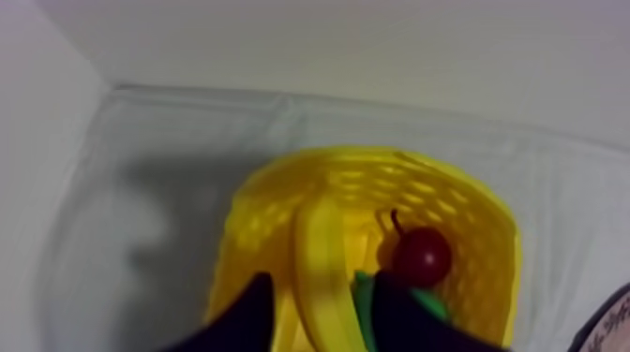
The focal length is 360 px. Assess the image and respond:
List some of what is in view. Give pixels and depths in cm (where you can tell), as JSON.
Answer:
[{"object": "banana", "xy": [319, 239]}, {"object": "small red fruit", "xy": [422, 255], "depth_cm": 28.5}]

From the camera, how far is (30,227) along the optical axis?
316 millimetres

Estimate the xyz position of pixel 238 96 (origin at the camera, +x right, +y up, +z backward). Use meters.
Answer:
(-0.086, 0.093, -0.398)

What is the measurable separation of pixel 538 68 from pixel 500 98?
0.202 ft

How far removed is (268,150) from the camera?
0.377 metres

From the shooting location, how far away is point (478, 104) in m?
0.355

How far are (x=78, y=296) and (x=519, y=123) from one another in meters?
0.548

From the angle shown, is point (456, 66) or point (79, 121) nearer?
point (456, 66)

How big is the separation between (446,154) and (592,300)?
24.9cm

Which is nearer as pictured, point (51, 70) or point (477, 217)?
point (477, 217)

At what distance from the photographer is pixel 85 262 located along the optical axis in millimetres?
348

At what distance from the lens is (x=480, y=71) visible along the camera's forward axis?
1.011 ft

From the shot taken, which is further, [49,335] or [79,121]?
[79,121]

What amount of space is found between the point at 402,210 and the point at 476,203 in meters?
0.078

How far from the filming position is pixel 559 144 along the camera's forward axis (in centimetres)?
36.8

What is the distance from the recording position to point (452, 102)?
36.2 centimetres

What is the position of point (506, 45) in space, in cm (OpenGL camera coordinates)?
(16.7, 11.7, -26.8)

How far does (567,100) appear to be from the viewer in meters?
0.310
